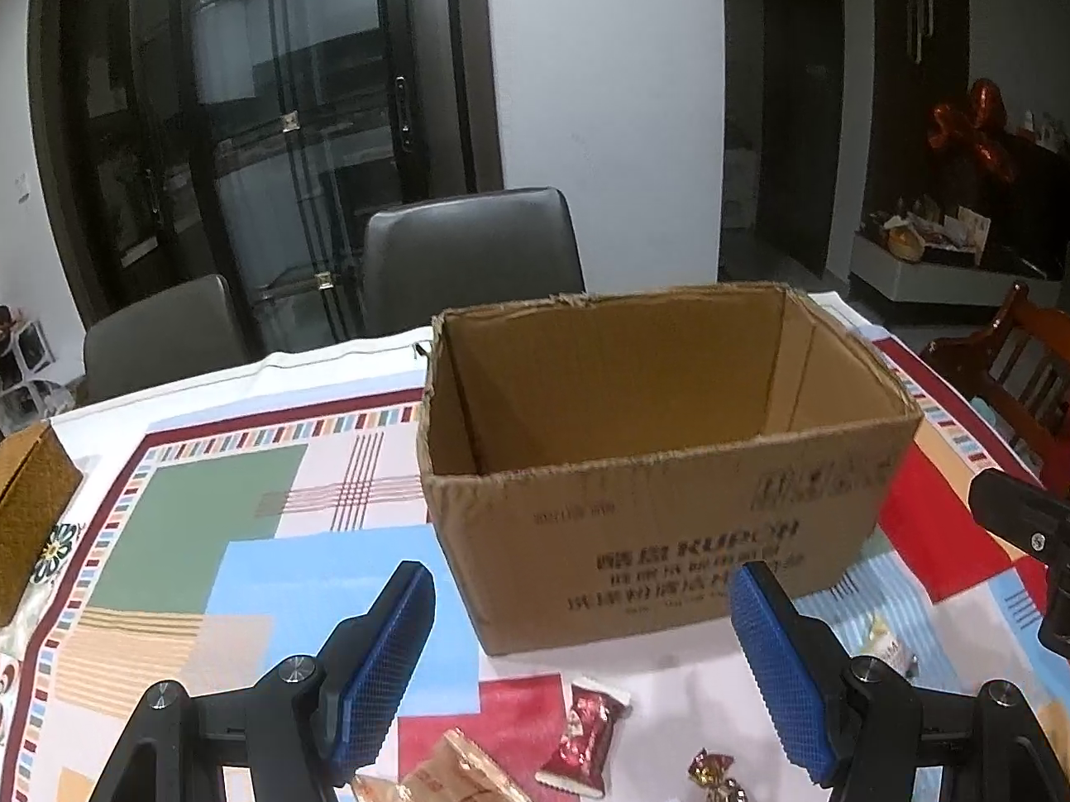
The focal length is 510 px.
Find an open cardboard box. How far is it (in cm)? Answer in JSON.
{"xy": [655, 537], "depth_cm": 21.9}
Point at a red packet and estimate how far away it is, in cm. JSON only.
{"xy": [585, 739], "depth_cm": 22.2}
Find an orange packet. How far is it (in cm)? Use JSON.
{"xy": [444, 797], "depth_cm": 18.4}
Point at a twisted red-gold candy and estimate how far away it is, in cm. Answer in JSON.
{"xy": [725, 801], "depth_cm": 19.0}
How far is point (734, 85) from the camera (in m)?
2.91
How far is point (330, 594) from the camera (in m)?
0.31
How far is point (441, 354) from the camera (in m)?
0.28
